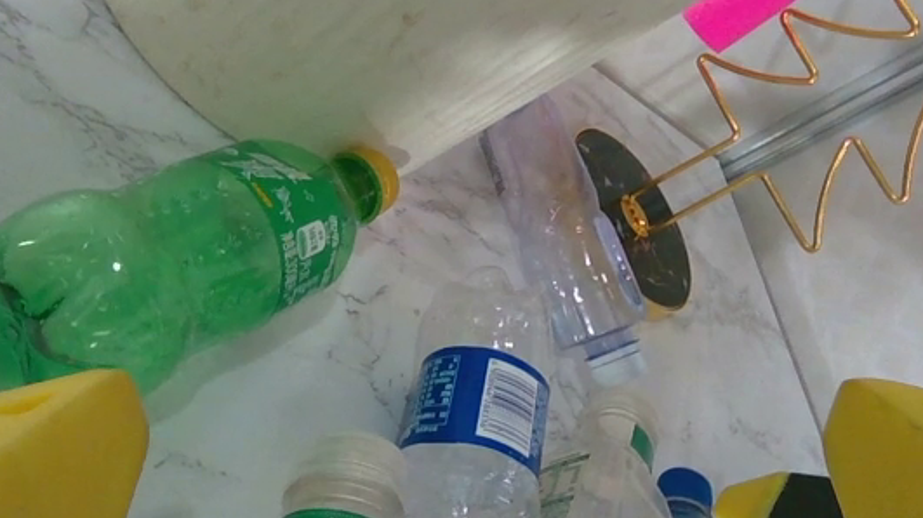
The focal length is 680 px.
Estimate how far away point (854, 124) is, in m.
0.771
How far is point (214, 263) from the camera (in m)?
0.197
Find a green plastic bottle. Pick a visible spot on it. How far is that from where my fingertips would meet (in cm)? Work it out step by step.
Where the fingertips would meet: pixel (484, 411), depth ≈ 9.5 cm
Green plastic bottle: pixel (153, 270), depth ≈ 18.2 cm
Forward = object depth - fingertip depth = 18.2 - 9.5 = 8.7 cm
Right of the fingertips ≈ -8.8 cm
Down from the fingertips ≈ -1.0 cm
Distance = √(forward² + right² + down²) = √(8.7² + (-8.8)² + (-1.0)²) = 12.4 cm
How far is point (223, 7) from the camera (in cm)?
25.1
